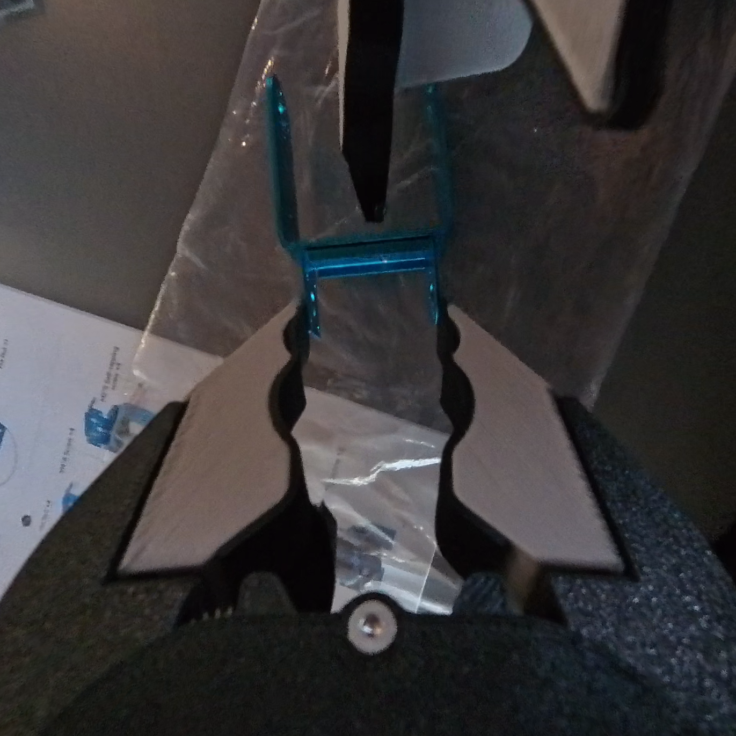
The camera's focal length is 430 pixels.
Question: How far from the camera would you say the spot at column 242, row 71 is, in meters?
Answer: 0.174

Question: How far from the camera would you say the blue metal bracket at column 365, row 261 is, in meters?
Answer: 0.138

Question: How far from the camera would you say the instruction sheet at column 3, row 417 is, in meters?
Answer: 0.211

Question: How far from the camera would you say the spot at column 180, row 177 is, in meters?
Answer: 0.184

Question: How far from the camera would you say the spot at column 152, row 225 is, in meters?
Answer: 0.188

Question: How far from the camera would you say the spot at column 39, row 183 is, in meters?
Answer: 0.201

